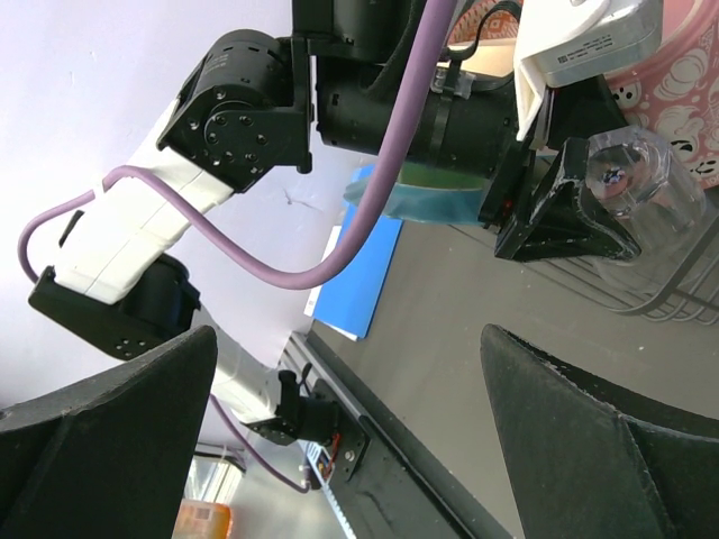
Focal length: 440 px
Prompt: What is the remaining forward travel for the fingers to reach the dish rack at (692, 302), in m?
Response: ~0.108 m.

Prompt: The dish rack, left of the hand or right of it?
Response: Right.

